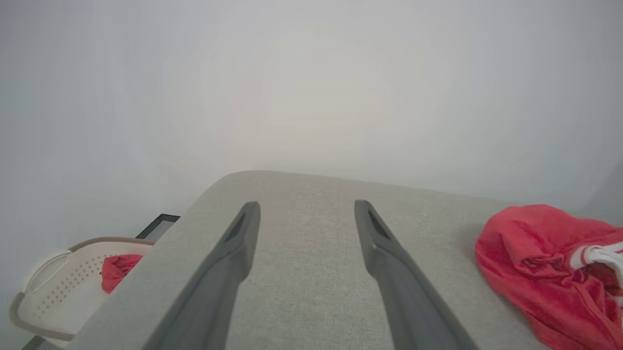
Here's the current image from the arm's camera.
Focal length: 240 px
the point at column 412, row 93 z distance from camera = 56 cm
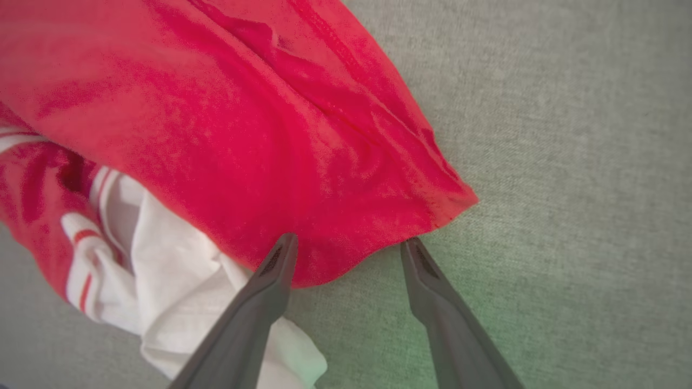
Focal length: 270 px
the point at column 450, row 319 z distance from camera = 7 cm
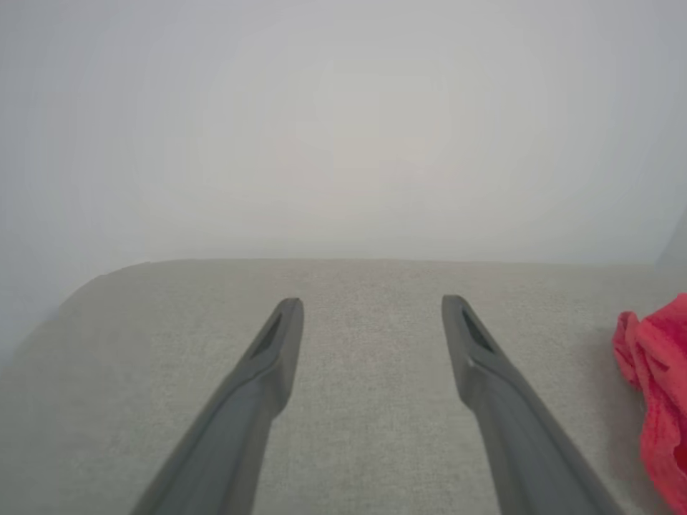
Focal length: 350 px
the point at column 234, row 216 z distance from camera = 60 cm
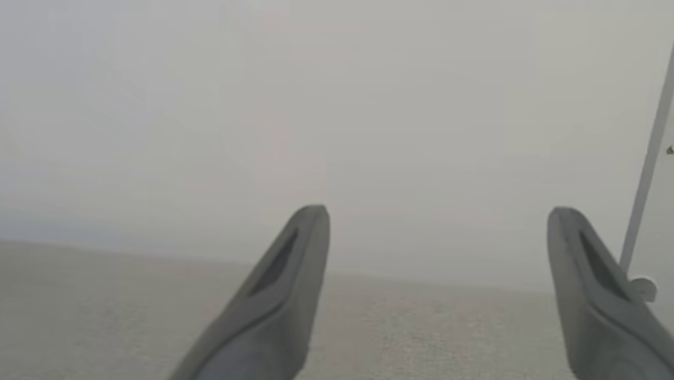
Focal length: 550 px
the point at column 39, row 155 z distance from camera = 68 cm
